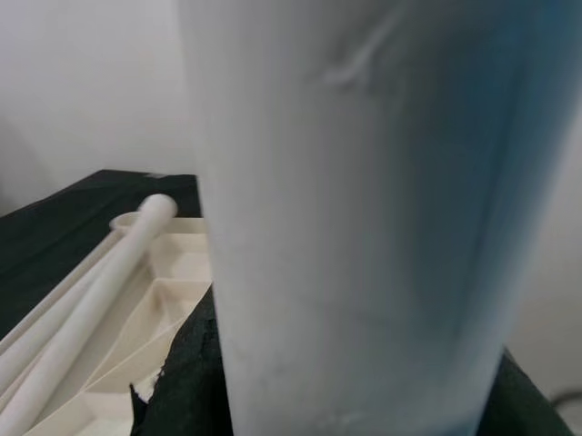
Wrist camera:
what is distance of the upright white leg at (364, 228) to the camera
~0.052 meters
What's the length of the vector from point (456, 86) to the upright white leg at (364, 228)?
~0.021 meters
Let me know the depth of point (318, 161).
~0.051 meters
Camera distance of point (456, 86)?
~0.046 meters
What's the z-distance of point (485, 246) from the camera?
~0.057 meters
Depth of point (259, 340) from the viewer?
~0.064 meters
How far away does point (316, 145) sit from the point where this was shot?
~0.050 meters
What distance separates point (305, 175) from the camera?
~0.052 meters
